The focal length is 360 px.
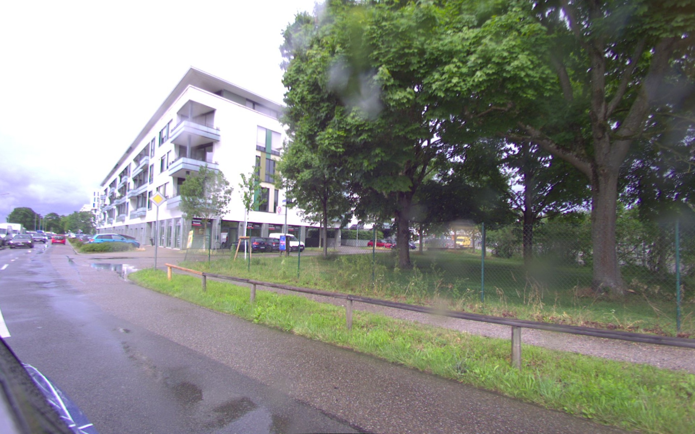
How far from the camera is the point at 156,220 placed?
144 ft

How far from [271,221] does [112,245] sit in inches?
669

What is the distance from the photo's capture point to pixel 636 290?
9468 millimetres

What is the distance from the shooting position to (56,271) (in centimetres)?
1477

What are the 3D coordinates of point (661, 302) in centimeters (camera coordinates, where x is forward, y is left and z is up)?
(887, -785, -206)

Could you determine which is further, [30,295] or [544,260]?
[544,260]

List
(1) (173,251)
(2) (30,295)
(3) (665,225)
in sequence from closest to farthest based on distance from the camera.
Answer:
(2) (30,295), (3) (665,225), (1) (173,251)

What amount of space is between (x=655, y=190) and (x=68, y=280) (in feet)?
67.9

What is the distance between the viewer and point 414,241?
885 inches

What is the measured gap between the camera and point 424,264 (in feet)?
75.1

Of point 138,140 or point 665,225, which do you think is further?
point 138,140

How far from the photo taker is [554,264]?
2854 cm

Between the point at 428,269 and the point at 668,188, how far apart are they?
10127mm

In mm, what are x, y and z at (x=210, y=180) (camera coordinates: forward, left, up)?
(30948, 11290, 2916)

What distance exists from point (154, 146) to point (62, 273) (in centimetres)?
3991

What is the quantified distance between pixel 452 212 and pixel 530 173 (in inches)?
351

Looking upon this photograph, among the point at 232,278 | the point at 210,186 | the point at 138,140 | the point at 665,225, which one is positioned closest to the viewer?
the point at 232,278

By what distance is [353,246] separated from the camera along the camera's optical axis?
193 feet

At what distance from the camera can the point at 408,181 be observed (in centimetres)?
833

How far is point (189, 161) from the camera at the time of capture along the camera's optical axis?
34.9 metres

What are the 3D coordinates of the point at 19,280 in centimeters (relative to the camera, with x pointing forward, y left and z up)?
(1113, 993, -195)

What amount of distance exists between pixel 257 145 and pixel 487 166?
2823 cm
